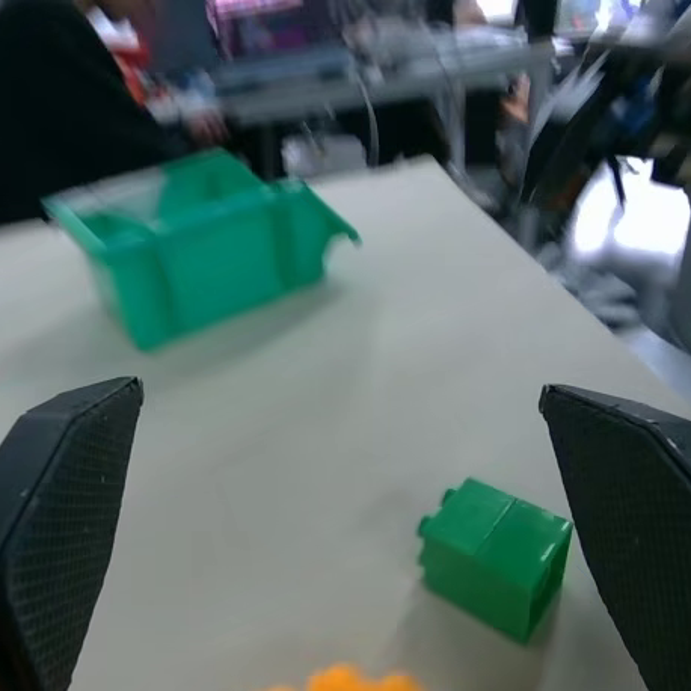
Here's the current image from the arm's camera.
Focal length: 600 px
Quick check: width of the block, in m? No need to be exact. 0.05m
